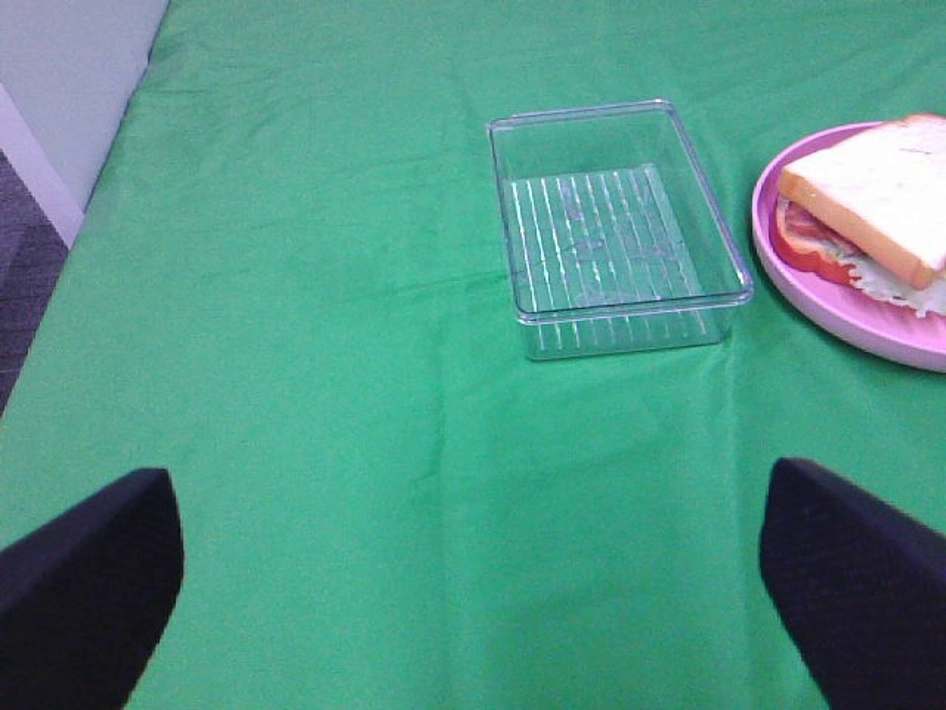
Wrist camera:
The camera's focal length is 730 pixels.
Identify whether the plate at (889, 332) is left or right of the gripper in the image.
right
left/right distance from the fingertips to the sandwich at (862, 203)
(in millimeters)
right by 240mm
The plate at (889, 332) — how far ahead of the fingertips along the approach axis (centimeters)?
29.3cm
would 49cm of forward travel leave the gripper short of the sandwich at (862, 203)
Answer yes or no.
no
